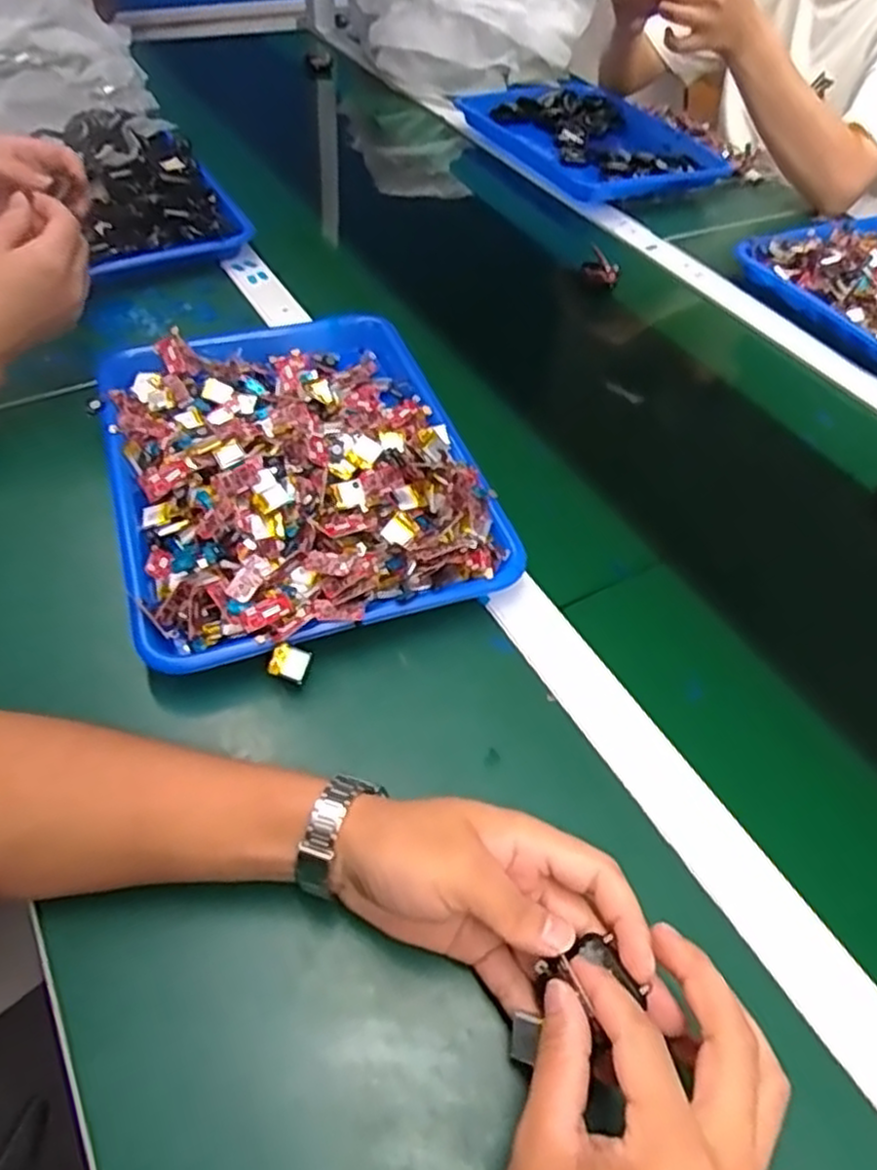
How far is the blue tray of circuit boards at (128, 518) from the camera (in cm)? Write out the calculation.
Edge pixels: (129, 629), (515, 528)
True size ≈ 29.1 cm
Apparent size = sqrt((515 - 129)^2 + (629 - 528)^2) = 399 px
Focal length ≈ 750 px
Distance from the camera = focal length * true size / apparent size = 750 * 29.1 / 399 = 54.7 cm
